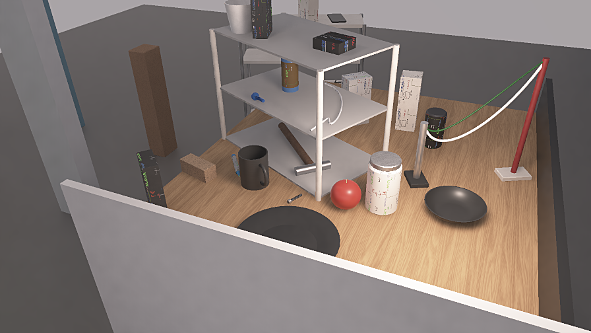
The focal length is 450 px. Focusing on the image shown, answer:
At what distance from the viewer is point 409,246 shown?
1098 millimetres

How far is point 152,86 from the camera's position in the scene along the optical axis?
2.81m

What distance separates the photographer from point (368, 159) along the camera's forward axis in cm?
142.5

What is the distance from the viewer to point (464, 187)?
1.30 m

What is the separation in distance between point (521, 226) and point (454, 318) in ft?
1.78

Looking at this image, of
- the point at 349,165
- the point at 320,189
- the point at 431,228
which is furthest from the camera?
the point at 349,165

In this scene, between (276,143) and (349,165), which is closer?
(349,165)

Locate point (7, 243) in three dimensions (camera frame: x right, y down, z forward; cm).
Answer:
(-151.0, 40.3, 237.0)

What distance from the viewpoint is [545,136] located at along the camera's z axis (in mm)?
1353

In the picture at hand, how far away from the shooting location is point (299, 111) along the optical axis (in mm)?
1302

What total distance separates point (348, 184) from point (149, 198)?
1.692 feet

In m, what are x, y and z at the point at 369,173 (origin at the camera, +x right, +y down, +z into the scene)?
(0.190, 0.018, 1.154)

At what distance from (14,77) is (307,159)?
5.302 ft

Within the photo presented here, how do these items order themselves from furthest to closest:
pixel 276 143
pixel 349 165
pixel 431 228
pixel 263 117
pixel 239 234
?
pixel 263 117 → pixel 276 143 → pixel 349 165 → pixel 431 228 → pixel 239 234

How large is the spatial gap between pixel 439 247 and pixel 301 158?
0.51 meters

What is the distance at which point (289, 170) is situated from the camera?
1.38m

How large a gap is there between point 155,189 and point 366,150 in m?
0.69

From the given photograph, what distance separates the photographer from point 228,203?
1.25 m

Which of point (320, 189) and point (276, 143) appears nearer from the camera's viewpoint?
point (320, 189)

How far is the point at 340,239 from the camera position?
42.84 inches

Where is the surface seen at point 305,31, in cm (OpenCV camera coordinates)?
(2.8, -39.8, 133.1)

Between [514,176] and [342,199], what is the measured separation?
1.763 ft

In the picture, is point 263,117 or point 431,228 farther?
point 263,117
